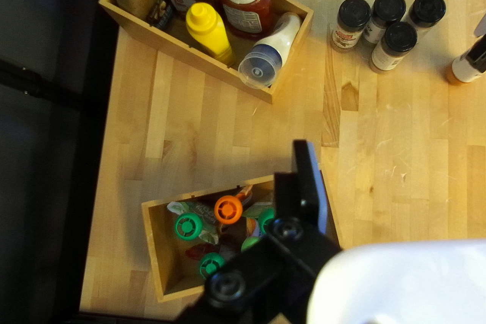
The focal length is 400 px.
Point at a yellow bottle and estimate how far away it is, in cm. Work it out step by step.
Position in the image: (206, 27)
Opposite edges: (201, 44), (223, 24)
Size in pixels = sqrt((223 - 201)**2 + (44 - 24)**2) = 30 px
Real size ~ 4.0 cm
Distance = focal length * real size / size in pixels = 400 * 4.0 / 30 = 53.3 cm
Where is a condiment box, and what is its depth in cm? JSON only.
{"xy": [173, 42], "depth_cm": 57.2}
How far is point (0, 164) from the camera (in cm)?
64.4
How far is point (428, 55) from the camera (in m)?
0.648
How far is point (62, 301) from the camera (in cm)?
78.4
